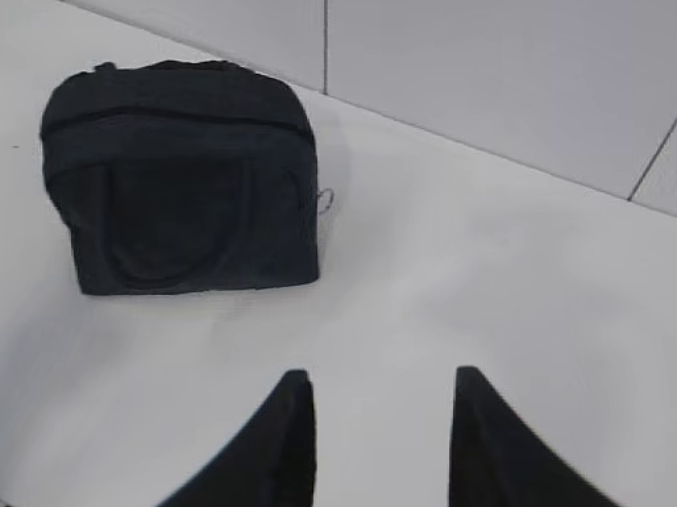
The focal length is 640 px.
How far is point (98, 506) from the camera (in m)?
0.545
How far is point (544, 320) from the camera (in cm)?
68.6
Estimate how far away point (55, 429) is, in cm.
58.0
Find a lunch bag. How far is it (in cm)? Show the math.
Pixel: (179, 177)
Opposite edges: (46, 183), (317, 171)
Size in pixels = √((317 - 46)² + (183 - 171)²) = 271 px
True size ≈ 22.7 cm
Distance = focal length · true size / size in pixels = 640 · 22.7 / 271 = 53.6 cm
